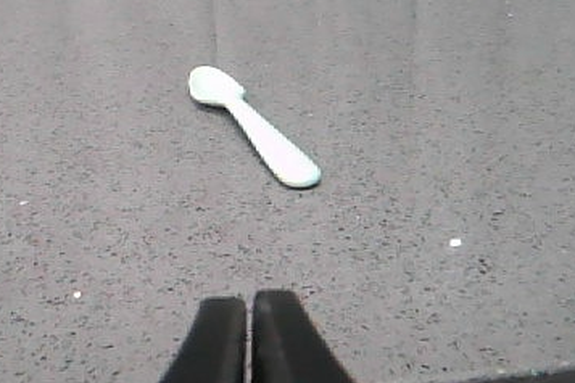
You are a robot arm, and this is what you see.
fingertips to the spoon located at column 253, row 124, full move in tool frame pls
right by 1.2cm / down by 7.9cm / forward by 31.4cm
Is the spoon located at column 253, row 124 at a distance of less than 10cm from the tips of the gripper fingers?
no
